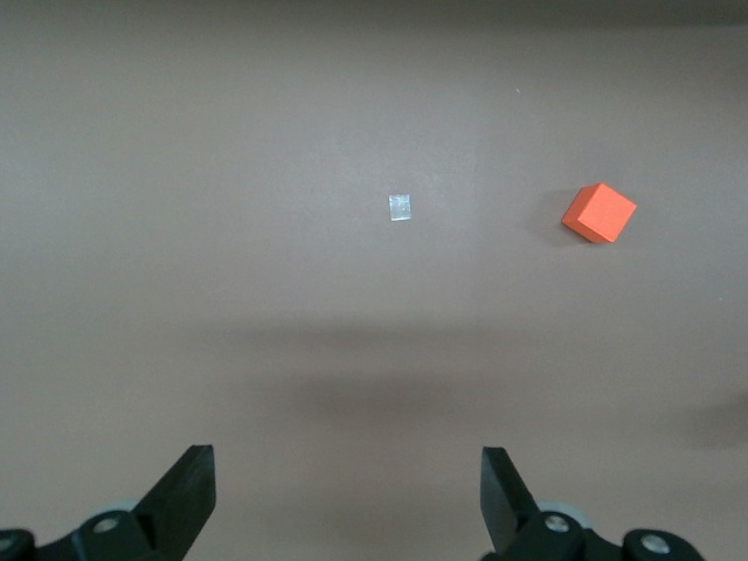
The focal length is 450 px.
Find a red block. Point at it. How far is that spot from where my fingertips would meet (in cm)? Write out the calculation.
Where the fingertips would meet: at (349, 456), depth ≈ 16.4 cm
Red block: at (598, 215), depth ≈ 50.1 cm
Forward = object depth − fingertip depth = 50.1 − 16.4 = 33.7 cm
Right of the fingertips ≈ 25.7 cm
Down from the fingertips ≈ -14.0 cm
Distance = √(forward² + right² + down²) = √(33.7² + 25.7² + (-14.0)²) = 44.6 cm
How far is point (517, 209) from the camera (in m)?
0.549
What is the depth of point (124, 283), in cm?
56.2
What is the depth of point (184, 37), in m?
0.533
